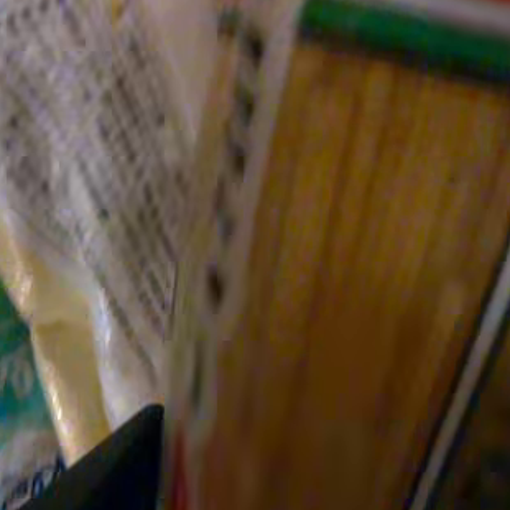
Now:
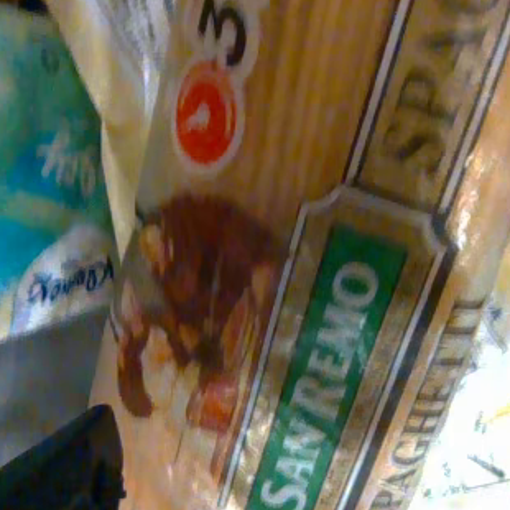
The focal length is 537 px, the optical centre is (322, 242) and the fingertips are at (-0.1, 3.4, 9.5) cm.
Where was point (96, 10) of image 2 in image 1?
[4, 205]
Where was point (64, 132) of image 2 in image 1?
out of view
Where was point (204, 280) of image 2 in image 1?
out of view
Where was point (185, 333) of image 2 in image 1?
out of view
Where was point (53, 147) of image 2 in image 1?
out of view
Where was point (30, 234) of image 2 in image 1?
out of view
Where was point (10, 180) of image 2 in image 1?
out of view
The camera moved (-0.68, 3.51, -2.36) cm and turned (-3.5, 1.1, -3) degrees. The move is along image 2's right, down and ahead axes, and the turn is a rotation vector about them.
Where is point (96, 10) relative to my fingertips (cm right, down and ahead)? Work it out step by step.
Same point in image 1: (4, 205)
Lens distortion: small
With the camera's turn undone = (4, 205) rotated by (3.5, -1.1, 3) degrees = (-9, 154)
Disparity in y = 154 − 10 = 144 px
Pixels from centre = 154 − 242 = -88 px
Depth = (focal length × move down − pixels from centre × move ahead) / disparity = (537 × 3.51 − (-88) × (-2.36)) / 144 = (1884.87 − 207.68) / 144 = 1677.19 / 144 = 11.6 cm
Right of the camera = (x − centre x) × depth / focal length = (96 − 322) × 11.6 / 537 = -4.9 cm
Down from the camera = (y − centre y) × depth / focal length = (10 − 242) × 11.6 / 537 = -5.0 cm
Offset = (right, down, depth) − fingertips = (-4.9, -5.0, 11.6) − (-0.1, 3.4, 9.5) = (-4.8, -8.4, 2.1) cm
If I closed now, would that point be between the fingertips? no
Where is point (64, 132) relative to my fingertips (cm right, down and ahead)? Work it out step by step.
Same point in image 1: out of view, so can't triangulate
Estimated depth ≈ 12.2 cm
Right of the camera = (x − centre x) × depth / focal length = (64 − 322) × 12.2 / 537 = -5.9 cm
Down from the camera = (y − centre y) × depth / focal length = (132 − 242) × 12.2 / 537 = -2.5 cm
Offset = (right, down, depth) − fingertips = (-5.9, -2.5, 12.2) − (-0.1, 3.4, 9.5) = (-5.8, -5.9, 2.7) cm
If I closed now, would that point be between the fingertips? no
